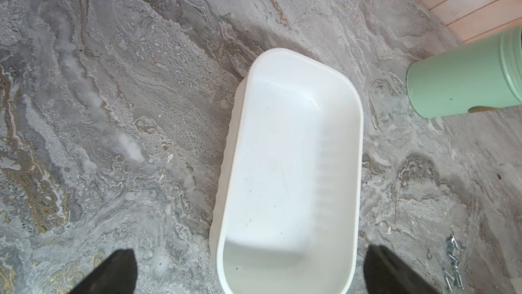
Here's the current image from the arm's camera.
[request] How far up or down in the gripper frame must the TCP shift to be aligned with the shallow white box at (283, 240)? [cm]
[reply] 18.3 cm down
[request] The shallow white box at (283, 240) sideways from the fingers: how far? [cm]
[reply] 4.0 cm right
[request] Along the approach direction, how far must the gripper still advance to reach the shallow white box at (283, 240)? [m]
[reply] 0.149 m
